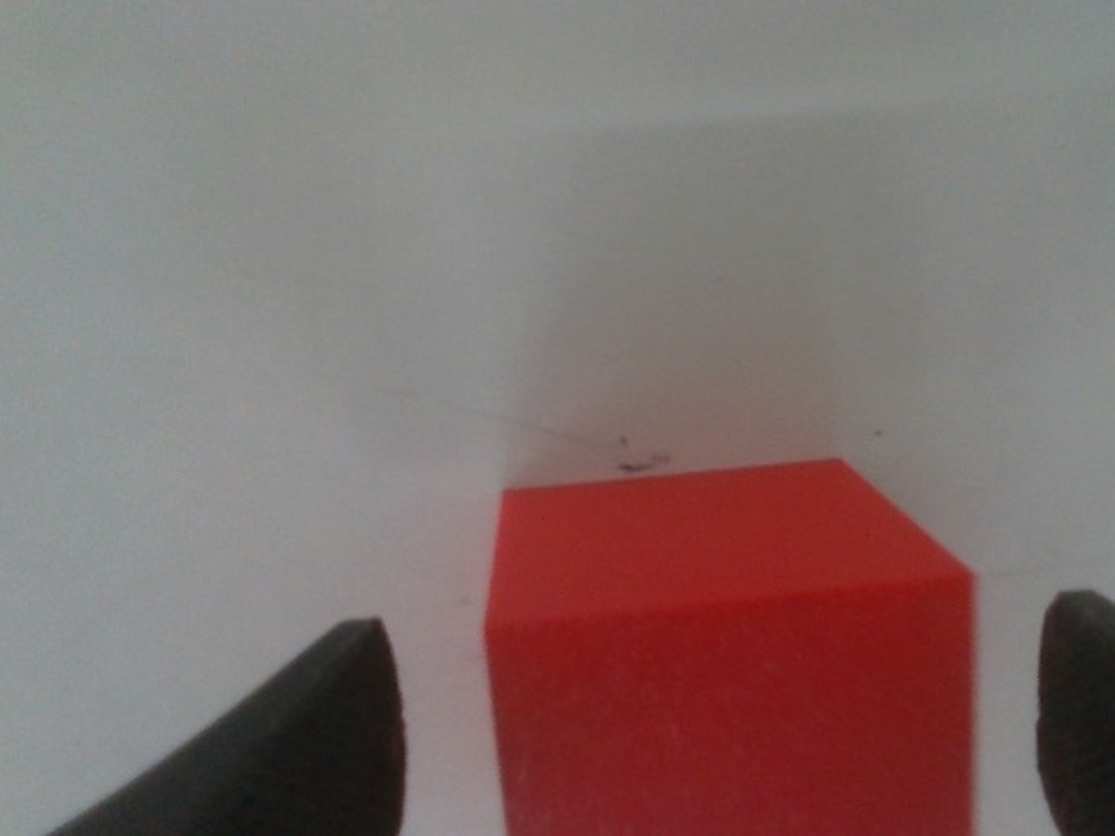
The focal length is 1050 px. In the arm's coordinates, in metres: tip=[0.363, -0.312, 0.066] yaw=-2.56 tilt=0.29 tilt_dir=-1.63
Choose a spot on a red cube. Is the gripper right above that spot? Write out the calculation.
Red cube: pixel (730, 616)
Where the gripper would land: (741, 676)
Error right in the picture ≈ -0.003 m
Error up in the picture ≈ 0.012 m
Picture right, in the arm's axes = (cos(yaw), sin(yaw)) = (cos(-2.56), sin(-2.56)) = (-0.836, -0.549)
Picture up, in the arm's axes = (-sin(yaw), cos(yaw)) = (0.549, -0.836)
Move = error right × picture right + error up × picture up = -0.003 × (-0.836, -0.549) + 0.012 × (0.549, -0.836) = (0.009, -0.008) m
Goal = tip + move = (0.363, -0.312) + (0.009, -0.008) = (0.372, -0.320) m
Distance to move = √(0.009² + (-0.008)²) = 0.012 m
Lined up (within 0.02 m)? 0.012 < 0.02, so yes
